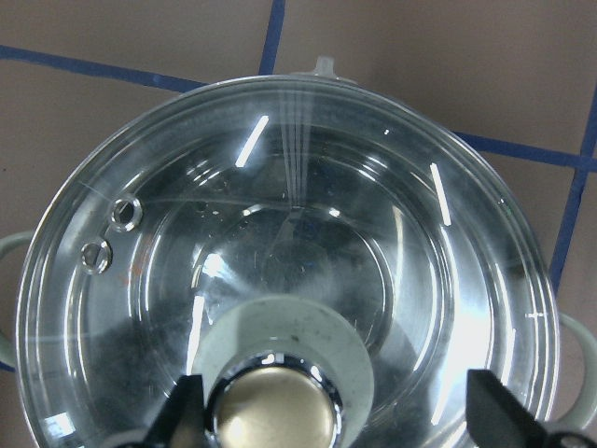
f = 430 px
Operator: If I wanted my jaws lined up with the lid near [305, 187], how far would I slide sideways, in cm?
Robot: Left: 1.0 cm
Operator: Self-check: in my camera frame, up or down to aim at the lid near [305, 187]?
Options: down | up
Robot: up
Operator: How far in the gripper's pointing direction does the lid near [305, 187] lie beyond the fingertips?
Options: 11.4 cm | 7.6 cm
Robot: 7.6 cm
